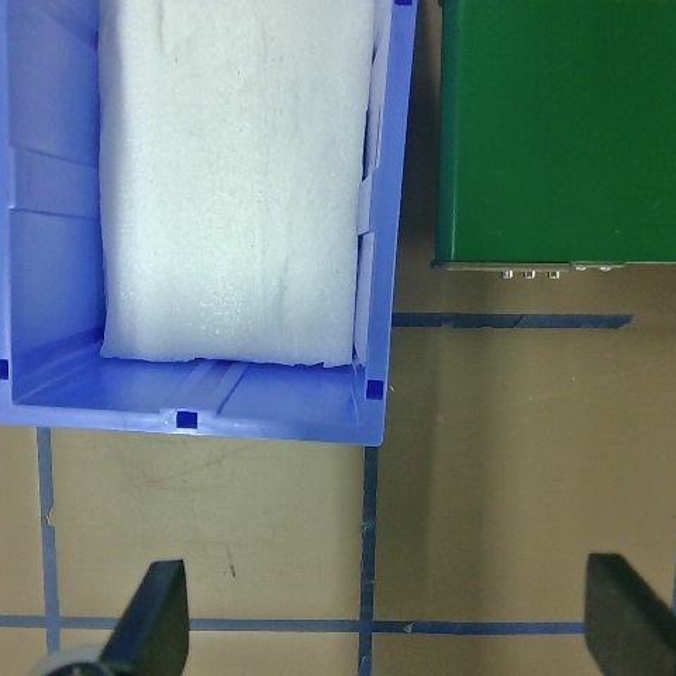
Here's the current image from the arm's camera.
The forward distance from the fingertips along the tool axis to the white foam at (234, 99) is 0.273m.
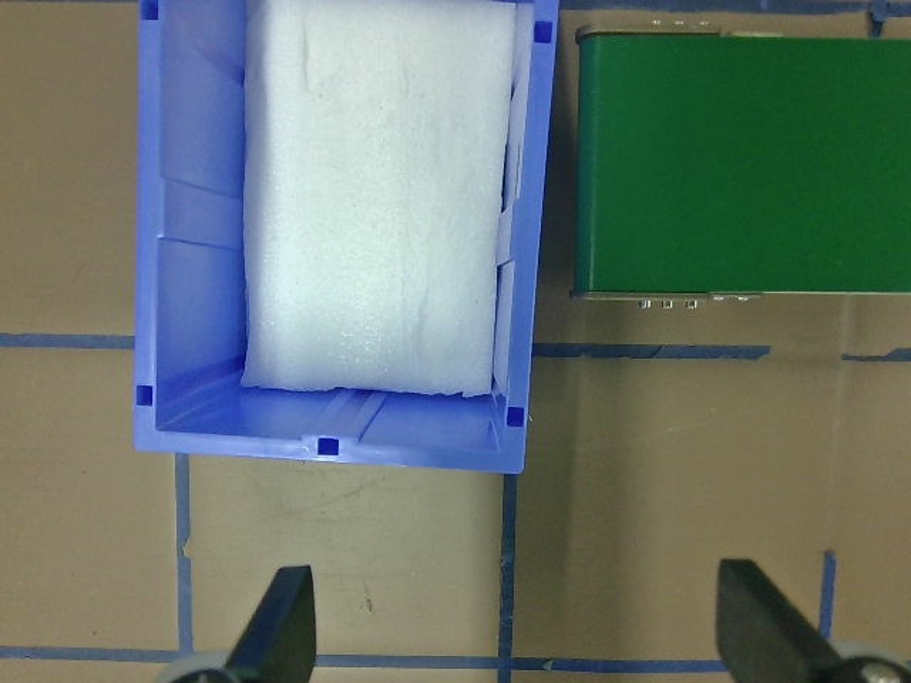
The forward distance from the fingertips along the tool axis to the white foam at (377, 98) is 0.286m.
